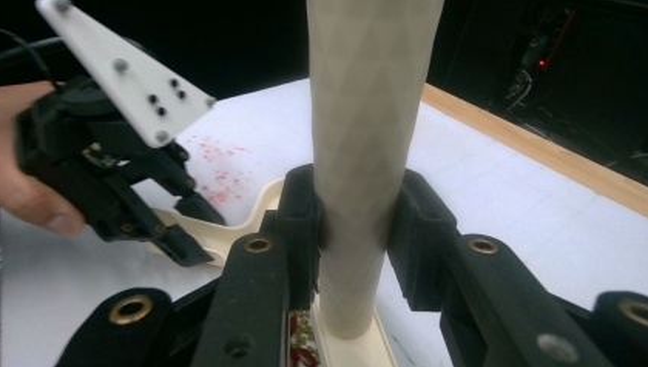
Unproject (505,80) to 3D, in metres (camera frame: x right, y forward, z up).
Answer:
(0.906, 1.667, 0.513)

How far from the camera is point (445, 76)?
1456 millimetres

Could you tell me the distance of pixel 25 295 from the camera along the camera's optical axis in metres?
0.231

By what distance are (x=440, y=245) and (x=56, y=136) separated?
0.629 ft

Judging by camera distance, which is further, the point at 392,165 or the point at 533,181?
the point at 533,181

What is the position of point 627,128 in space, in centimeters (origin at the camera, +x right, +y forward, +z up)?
(127.4, 140.1, 23.1)

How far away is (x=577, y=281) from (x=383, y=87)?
0.959ft

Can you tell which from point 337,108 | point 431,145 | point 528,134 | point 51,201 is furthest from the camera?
point 528,134

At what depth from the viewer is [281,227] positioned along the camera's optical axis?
3.01 inches

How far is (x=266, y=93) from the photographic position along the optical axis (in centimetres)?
48.9

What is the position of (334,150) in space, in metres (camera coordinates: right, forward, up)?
(0.002, 0.075, 0.007)

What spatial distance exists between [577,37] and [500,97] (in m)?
0.402

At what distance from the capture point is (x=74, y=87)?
6.80 inches

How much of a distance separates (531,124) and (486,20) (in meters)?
0.807

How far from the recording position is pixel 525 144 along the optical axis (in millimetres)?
452

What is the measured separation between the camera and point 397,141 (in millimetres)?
74

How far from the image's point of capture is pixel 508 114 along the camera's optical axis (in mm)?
1748

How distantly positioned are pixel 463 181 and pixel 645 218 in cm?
17.1

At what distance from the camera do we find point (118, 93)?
0.487 feet

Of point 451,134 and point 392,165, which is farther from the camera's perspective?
point 451,134

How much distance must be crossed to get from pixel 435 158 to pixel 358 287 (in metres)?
0.306

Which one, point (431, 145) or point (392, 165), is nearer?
point (392, 165)

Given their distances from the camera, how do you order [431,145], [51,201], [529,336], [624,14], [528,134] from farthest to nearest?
[624,14], [528,134], [431,145], [51,201], [529,336]
